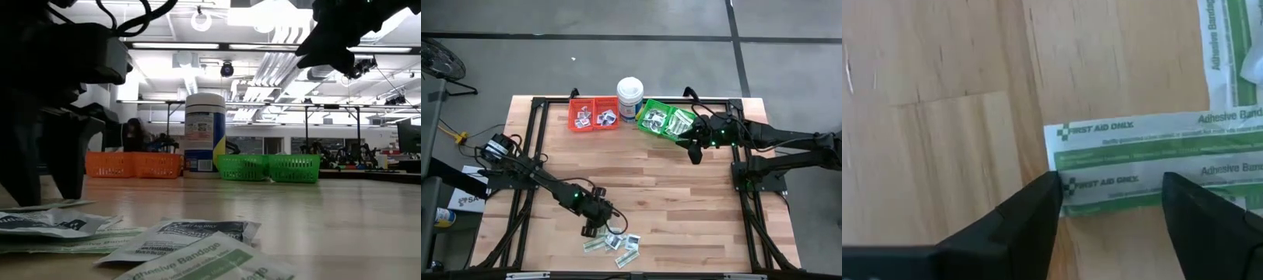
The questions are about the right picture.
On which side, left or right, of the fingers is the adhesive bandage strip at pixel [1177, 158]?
Right
